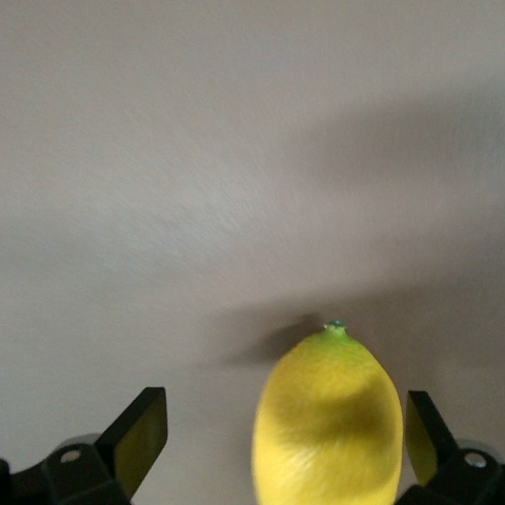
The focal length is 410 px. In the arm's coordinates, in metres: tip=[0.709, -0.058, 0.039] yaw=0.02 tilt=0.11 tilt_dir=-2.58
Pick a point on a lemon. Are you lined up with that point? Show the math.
Lemon: pixel (328, 422)
Spot straight below the gripper: (287, 411)
Offset right in the picture ~ 0.018 m
Offset up in the picture ~ 0.006 m, after correcting for the viewing angle (in raw pixels, the point is below the landing spot)
Picture right, in the arm's axes = (cos(yaw), sin(yaw)) = (cos(0.02), sin(0.02)) = (1.000, 0.020)
Picture up, in the arm's axes = (-sin(yaw), cos(yaw)) = (-0.020, 1.000)
Move = offset right * picture right + offset up * picture up = 0.018 * (1.000, 0.020) + 0.006 * (-0.020, 1.000) = (0.018, 0.006) m
Target = tip + move = (0.709, -0.058) + (0.018, 0.006) = (0.727, -0.052) m
Length of the move = sqrt(0.018**2 + 0.006**2) = 0.019 m
Lined up (within 0.02 m)? 0.019 < 0.02, so yes
